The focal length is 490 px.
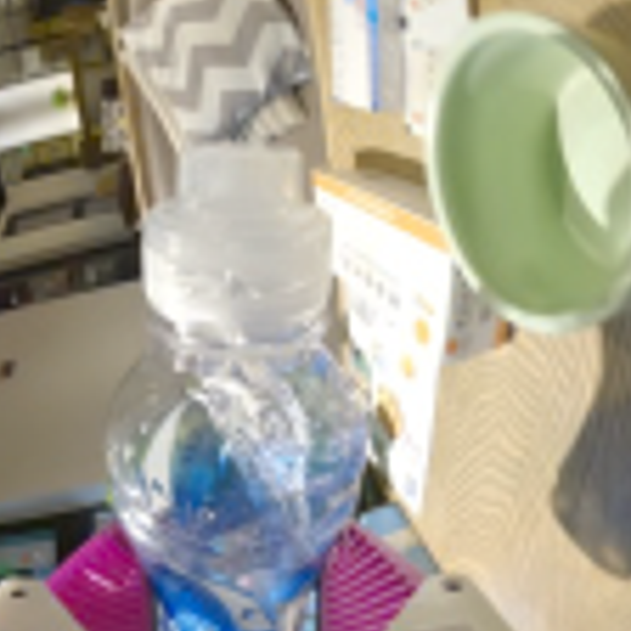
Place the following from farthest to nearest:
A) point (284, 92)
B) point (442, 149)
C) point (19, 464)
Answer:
point (19, 464) > point (284, 92) > point (442, 149)

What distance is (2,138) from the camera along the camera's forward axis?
4.021 metres

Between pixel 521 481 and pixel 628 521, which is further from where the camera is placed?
pixel 521 481

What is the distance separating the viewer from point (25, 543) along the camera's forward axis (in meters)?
1.555

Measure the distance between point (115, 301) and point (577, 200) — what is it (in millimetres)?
3368

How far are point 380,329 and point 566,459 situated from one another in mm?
220

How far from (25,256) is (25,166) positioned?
1.855 meters

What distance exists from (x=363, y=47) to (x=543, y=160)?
0.534ft

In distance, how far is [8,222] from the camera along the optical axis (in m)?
4.897

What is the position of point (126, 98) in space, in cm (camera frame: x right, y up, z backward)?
(-51.3, 62.1, -122.3)

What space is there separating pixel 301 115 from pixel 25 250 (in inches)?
166.10

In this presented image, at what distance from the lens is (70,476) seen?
5.860 feet

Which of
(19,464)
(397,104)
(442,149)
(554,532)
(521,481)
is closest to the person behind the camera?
(442,149)

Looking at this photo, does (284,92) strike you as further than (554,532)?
Yes

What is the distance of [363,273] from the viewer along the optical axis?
320 millimetres

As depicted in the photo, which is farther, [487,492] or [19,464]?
[19,464]

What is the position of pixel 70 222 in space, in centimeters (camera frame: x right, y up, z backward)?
(-254.2, 99.7, -465.4)

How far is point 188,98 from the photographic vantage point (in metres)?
1.018

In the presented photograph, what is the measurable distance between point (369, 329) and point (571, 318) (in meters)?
0.319

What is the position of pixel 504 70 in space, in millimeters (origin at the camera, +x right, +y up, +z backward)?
(73, 88, -155)

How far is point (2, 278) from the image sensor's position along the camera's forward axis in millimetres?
3712

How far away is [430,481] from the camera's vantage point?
0.396 meters

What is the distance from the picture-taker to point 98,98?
3767 millimetres
